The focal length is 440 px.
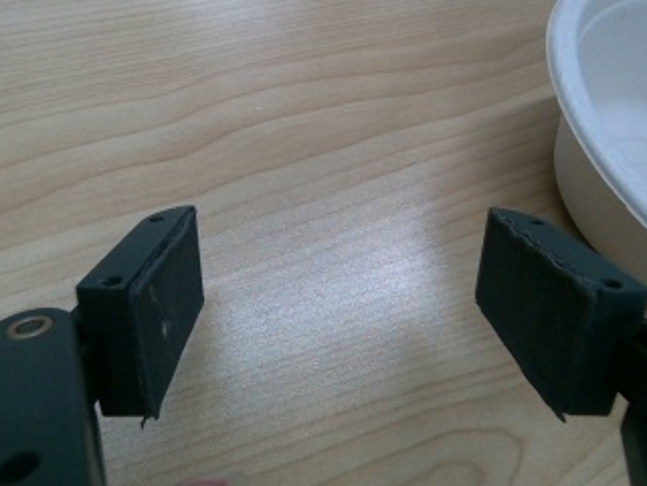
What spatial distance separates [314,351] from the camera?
11.8 cm

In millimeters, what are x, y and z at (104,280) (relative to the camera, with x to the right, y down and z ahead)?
(-34, 6, 67)

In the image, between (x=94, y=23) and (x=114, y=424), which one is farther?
(x=94, y=23)

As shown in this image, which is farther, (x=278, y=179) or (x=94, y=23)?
(x=94, y=23)

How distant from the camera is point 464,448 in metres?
0.112

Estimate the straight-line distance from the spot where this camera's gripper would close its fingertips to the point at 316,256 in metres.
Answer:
0.025

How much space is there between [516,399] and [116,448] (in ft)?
0.336

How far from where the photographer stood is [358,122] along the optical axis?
15.6 cm

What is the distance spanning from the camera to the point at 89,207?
0.423ft

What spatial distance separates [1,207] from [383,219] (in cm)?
11.4

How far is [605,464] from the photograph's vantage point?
0.114 meters

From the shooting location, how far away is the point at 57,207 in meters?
0.128

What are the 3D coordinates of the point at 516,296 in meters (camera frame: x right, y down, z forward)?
(0.039, 0.011, 0.090)

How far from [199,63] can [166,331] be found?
0.116 metres

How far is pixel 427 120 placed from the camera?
0.525ft

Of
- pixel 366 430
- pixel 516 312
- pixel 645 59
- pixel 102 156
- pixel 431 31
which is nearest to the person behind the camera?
pixel 516 312

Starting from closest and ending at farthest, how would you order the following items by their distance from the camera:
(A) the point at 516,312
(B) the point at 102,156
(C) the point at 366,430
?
(A) the point at 516,312, (C) the point at 366,430, (B) the point at 102,156

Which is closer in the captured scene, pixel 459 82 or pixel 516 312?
pixel 516 312

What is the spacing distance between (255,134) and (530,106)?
0.348 ft

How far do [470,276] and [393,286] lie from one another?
24 mm

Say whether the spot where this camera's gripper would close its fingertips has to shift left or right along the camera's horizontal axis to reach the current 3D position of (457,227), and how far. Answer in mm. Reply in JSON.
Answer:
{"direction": "right", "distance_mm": 41}

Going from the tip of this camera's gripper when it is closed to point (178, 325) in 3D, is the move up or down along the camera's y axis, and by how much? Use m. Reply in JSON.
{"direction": "down", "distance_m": 0.021}

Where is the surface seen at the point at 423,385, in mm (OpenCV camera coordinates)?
(27, 38, 117)

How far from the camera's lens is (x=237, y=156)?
14.3 centimetres

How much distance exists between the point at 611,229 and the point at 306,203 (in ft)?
0.284

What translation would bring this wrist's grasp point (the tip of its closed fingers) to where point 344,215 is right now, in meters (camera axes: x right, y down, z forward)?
(0.004, -0.004, 0.030)

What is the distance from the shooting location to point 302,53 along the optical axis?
6.62 inches
